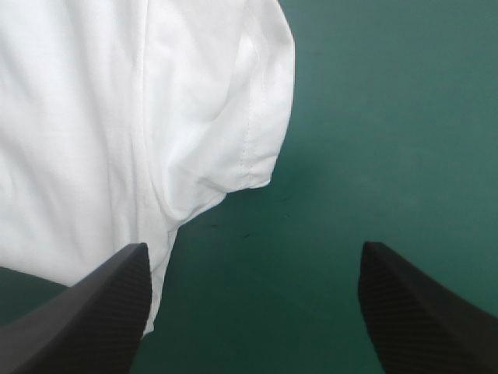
Prompt: Shift needed to aim at the T-shirt at <94, 117>, excluding any forward motion? Use cm. Positive means right and down.
Response: -8.2, -2.7

Prompt: How far must the jaws travel forward to reach the level of the T-shirt at <94, 117>? Use cm.
Response: 9.4

